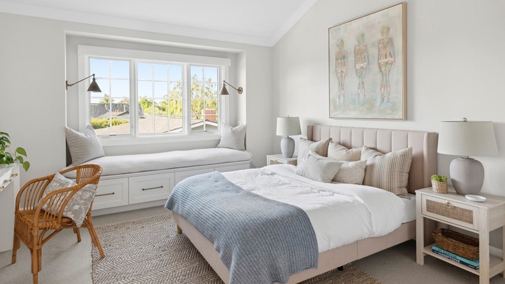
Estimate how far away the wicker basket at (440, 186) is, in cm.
219.4
